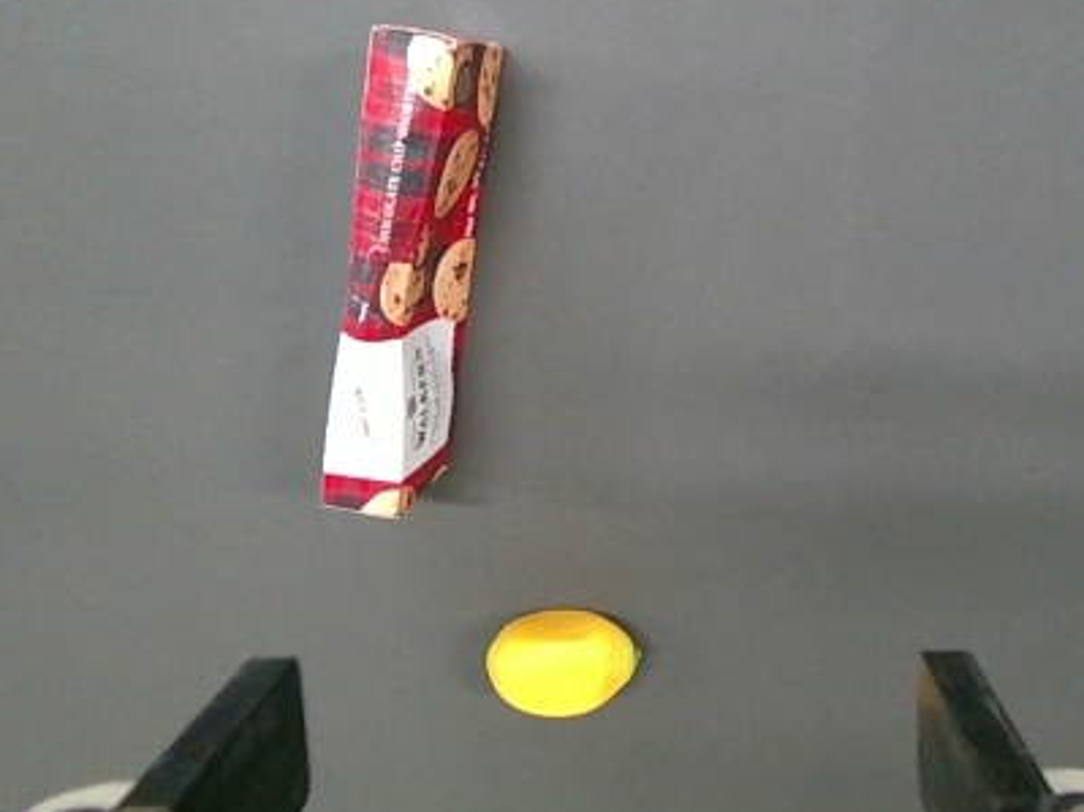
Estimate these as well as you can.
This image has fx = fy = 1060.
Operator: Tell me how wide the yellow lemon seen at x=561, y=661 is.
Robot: 2.1 inches
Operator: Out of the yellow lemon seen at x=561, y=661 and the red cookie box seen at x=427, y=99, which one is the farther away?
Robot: The yellow lemon
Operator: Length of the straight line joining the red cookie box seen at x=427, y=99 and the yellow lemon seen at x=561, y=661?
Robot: 11.9 inches
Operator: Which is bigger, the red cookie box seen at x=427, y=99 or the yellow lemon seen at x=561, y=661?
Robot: The red cookie box
